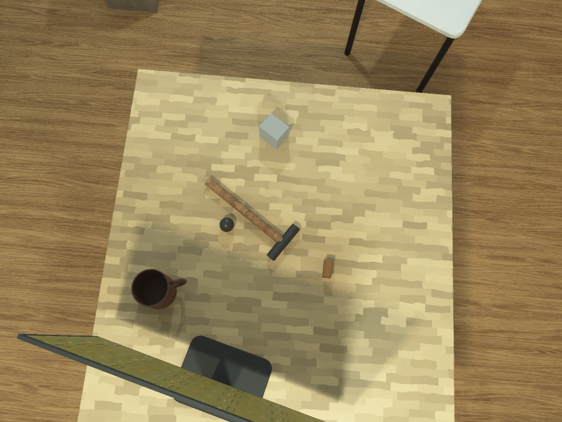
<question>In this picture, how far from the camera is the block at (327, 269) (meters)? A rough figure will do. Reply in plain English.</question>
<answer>It's about 1.3 m away.</answer>
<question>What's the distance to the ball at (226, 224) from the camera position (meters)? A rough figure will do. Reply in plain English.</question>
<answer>The depth is 1.3 m.</answer>
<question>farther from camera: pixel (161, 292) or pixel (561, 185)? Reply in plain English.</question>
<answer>I'd go with pixel (561, 185).</answer>
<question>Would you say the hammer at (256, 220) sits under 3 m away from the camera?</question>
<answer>yes</answer>
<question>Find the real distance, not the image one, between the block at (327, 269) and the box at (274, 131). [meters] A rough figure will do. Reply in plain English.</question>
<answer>About 0.4 m, straight-line.</answer>
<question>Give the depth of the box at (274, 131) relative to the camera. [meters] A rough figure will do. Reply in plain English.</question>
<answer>It's 1.4 m away.</answer>
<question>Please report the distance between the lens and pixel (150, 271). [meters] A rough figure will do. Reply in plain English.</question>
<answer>Its depth is about 1.2 m.</answer>
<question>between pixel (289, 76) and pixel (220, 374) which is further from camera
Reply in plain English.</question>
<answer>I'd go with pixel (289, 76).</answer>
